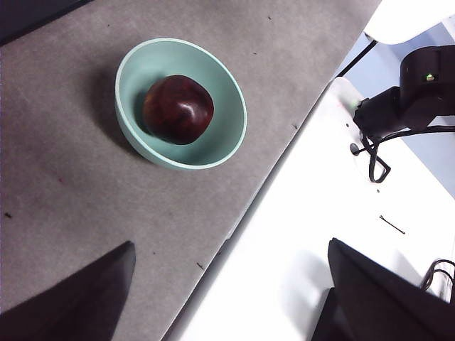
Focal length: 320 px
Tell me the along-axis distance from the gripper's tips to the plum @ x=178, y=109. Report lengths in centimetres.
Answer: 16.6
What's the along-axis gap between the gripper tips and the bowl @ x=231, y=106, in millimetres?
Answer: 215
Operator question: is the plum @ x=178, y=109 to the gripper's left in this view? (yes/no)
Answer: Yes
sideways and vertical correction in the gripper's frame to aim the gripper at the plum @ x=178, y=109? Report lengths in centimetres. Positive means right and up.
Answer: [-4.6, 2.4]
